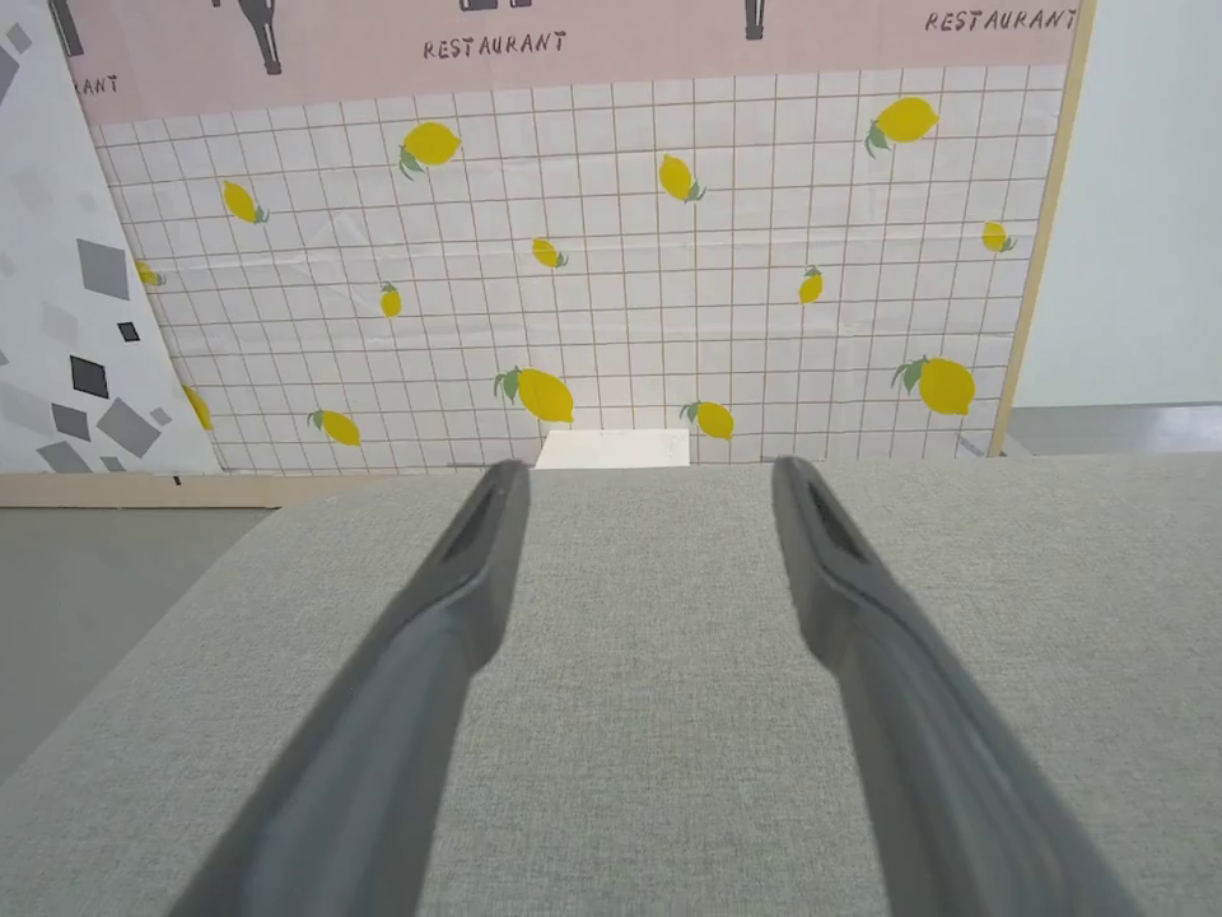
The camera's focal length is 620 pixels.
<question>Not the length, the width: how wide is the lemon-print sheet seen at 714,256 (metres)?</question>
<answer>0.455</answer>
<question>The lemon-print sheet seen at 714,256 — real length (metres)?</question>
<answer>1.205</answer>
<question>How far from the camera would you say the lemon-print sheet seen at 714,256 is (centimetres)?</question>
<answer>81.3</answer>
